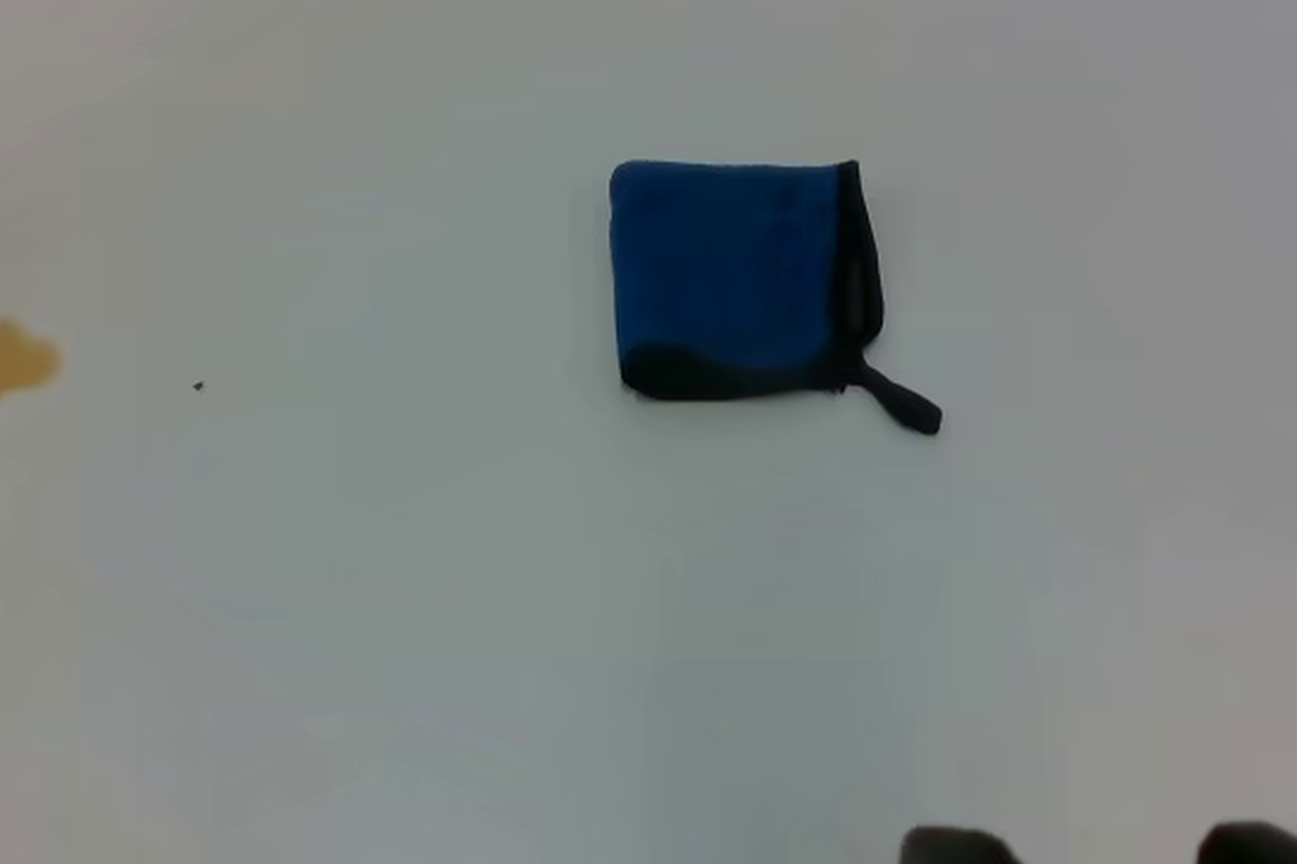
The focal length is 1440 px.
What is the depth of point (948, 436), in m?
0.571
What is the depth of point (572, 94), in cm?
67.6
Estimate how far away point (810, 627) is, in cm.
52.8
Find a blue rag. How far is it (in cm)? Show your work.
Location: (738, 277)
Endpoints: (615, 297), (881, 297)
Apparent size = 881 - 615 = 266 px
Physical size ≈ 10.9 cm
Distance from the camera = focal length * physical size / apparent size = 1440 * 10.9 / 266 = 59.0 cm
